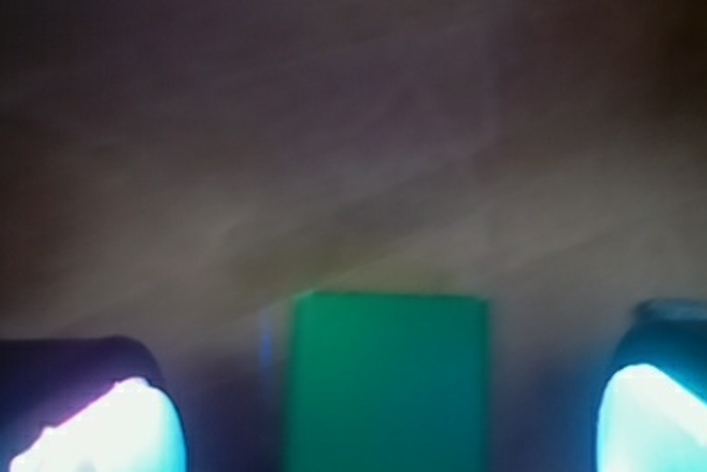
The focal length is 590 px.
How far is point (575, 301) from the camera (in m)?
0.094
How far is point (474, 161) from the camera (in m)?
0.093
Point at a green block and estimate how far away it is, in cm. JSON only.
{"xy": [386, 405], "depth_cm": 8.1}
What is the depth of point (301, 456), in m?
0.078
